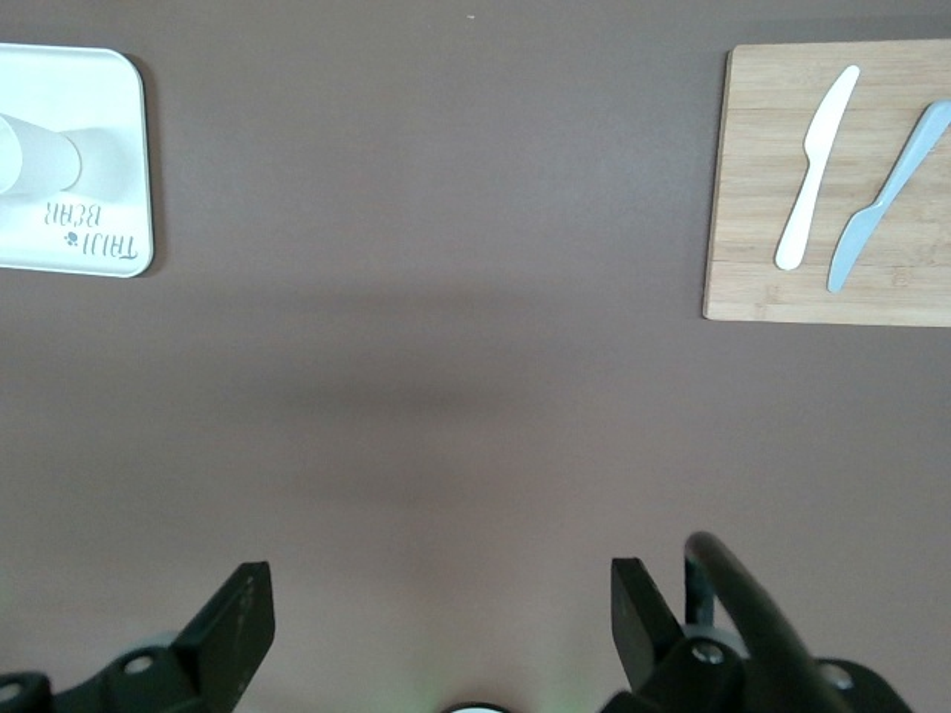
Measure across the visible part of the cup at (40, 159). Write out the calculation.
Real size: about 6.5 cm
Edge pixels: (40, 127), (40, 196)
Apparent size = 196 - 127 = 69 px
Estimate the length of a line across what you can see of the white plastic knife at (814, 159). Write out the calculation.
Real size: about 16.7 cm
Edge pixels: (782, 267), (842, 71)
Apparent size = sqrt((842 - 782)^2 + (267 - 71)^2) = 205 px
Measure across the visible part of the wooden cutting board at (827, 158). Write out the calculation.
Real size: about 23.8 cm
Edge pixels: (827, 43), (827, 321)
Apparent size = 321 - 43 = 278 px
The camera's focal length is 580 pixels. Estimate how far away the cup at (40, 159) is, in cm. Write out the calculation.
Distance from the camera = focal length * real size / apparent size = 580 * 6.5 / 69 = 54.6 cm
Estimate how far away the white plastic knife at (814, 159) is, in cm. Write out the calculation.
Distance from the camera = focal length * real size / apparent size = 580 * 16.7 / 205 = 47.2 cm
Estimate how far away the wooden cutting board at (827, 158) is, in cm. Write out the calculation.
Distance from the camera = focal length * real size / apparent size = 580 * 23.8 / 278 = 49.7 cm
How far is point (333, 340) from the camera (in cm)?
60.0
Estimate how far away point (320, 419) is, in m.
0.62
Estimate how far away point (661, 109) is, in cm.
51.5
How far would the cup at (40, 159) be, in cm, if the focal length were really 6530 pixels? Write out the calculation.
Distance from the camera = focal length * real size / apparent size = 6530 * 6.5 / 69 = 615.1 cm
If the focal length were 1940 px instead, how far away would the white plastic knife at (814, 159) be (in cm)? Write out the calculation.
Distance from the camera = focal length * real size / apparent size = 1940 * 16.7 / 205 = 158.0 cm
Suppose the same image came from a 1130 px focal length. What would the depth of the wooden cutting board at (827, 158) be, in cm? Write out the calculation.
Distance from the camera = focal length * real size / apparent size = 1130 * 23.8 / 278 = 96.7 cm
